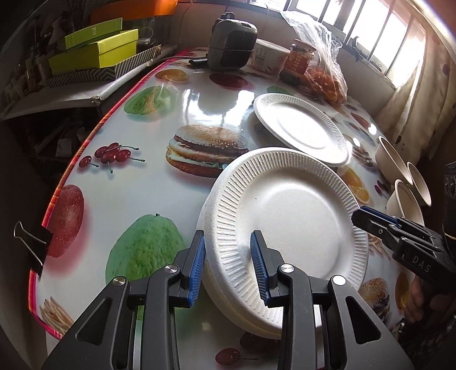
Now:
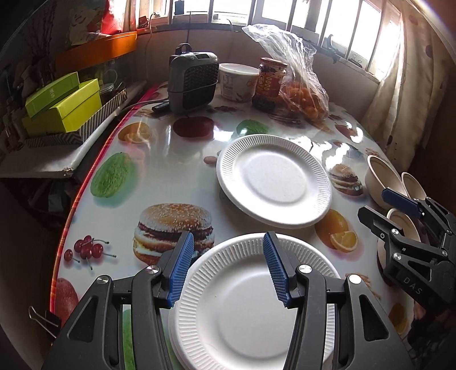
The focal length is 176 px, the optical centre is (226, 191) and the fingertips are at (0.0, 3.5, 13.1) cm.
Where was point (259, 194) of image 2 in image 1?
[289, 134]
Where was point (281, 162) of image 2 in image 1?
[307, 120]
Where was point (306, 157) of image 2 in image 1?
[328, 122]
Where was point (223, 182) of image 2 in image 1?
[260, 116]
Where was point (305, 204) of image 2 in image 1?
[327, 152]
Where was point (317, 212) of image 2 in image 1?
[338, 159]
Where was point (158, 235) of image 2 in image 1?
[194, 147]
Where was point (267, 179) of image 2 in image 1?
[295, 127]
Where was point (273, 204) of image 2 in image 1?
[301, 144]
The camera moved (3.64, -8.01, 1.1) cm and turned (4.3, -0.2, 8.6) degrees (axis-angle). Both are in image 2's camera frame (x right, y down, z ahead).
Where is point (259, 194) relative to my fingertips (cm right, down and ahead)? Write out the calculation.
Same point in image 1: (289, 134)
Lens distortion: too large to triangulate
Depth by eye ≈ 22.7 cm
Right of the camera = (x − centre x) × depth ÷ focal length = (259 − 226) × 22.7 ÷ 176 = 4.3 cm
Down from the camera = (y − centre y) × depth ÷ focal length = (194 − 191) × 22.7 ÷ 176 = 0.4 cm
Offset = (right, down, depth) − fingertips = (4.3, 0.4, 22.7) − (0.0, 3.5, 13.1) = (4.3, -3.1, 9.6) cm
Is that point where the fingertips would close? no
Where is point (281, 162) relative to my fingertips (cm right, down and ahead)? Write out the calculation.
Same point in image 1: (307, 120)
Lens distortion: too large to triangulate
Depth by eye ≈ 27.0 cm
Right of the camera ≈ 8.7 cm
Down from the camera ≈ -4.6 cm
Offset = (right, down, depth) − fingertips = (8.7, -4.6, 27.0) − (0.0, 3.5, 13.1) = (8.7, -8.1, 13.9) cm
Is that point where the fingertips would close? no
